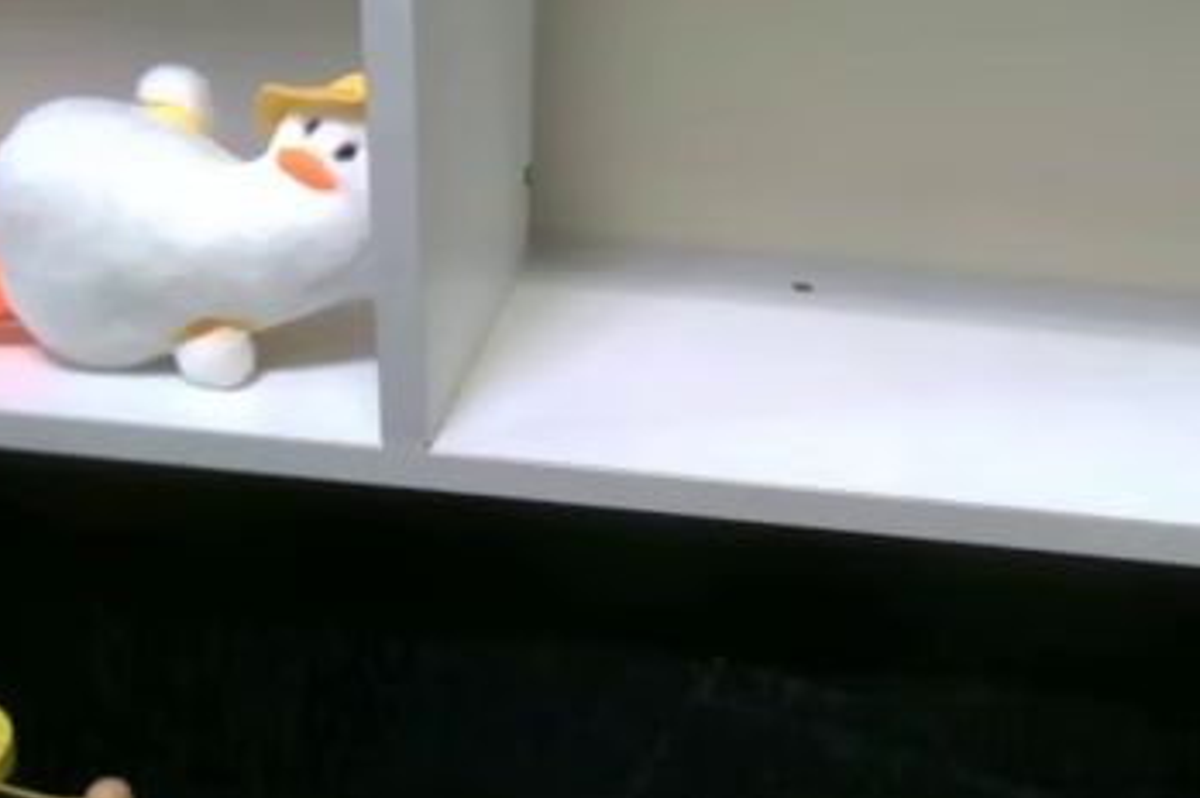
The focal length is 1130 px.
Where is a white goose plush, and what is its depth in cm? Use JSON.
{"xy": [170, 249], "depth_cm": 32.0}
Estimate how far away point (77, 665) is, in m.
0.366
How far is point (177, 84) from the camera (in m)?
0.340
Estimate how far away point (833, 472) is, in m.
0.315
